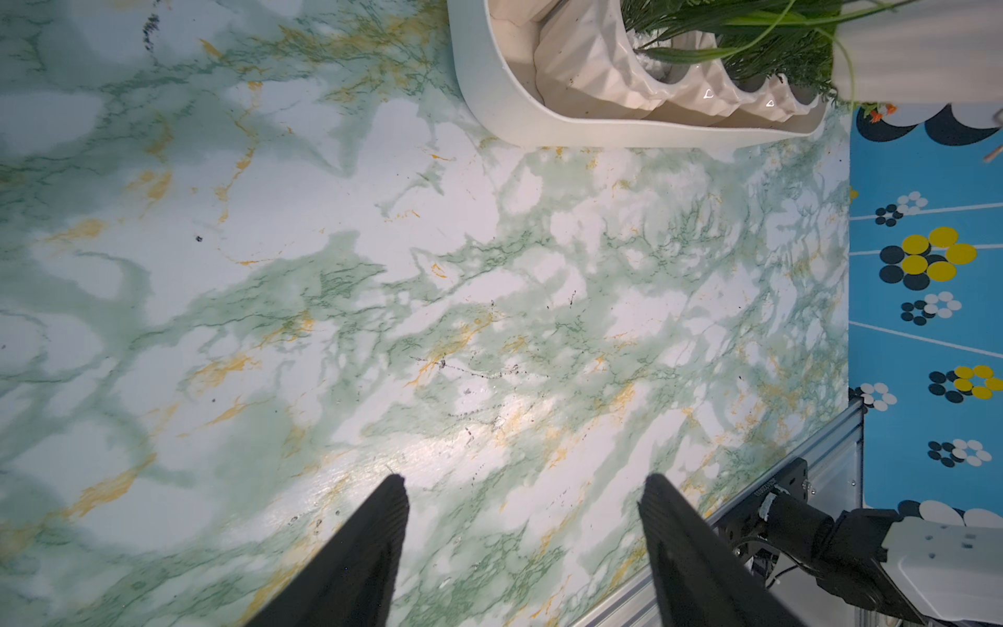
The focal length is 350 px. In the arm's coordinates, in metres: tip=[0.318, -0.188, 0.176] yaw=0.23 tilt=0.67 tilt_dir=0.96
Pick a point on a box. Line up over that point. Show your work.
Box: pixel (505, 108)
Going straight down, the gripper lands at: (394, 366)
Error right in the image ≈ 0.053 m
Error up in the image ≈ 0.147 m
Image right, in the arm's axes = (cos(yaw), sin(yaw)) = (cos(0.23), sin(0.23)) = (0.974, 0.228)
Image up, in the arm's axes = (-sin(yaw), cos(yaw)) = (-0.228, 0.974)
Move = error right × image right + error up × image up = 0.053 × (0.974, 0.228) + 0.147 × (-0.228, 0.974) = (0.018, 0.155) m
Goal = tip + move = (0.318, -0.188) + (0.018, 0.155) = (0.336, -0.033) m
Length of the move = √(0.018² + 0.155²) = 0.156 m
Lined up before the move (within 0.02 m)? 0.156 ≥ 0.02, so no
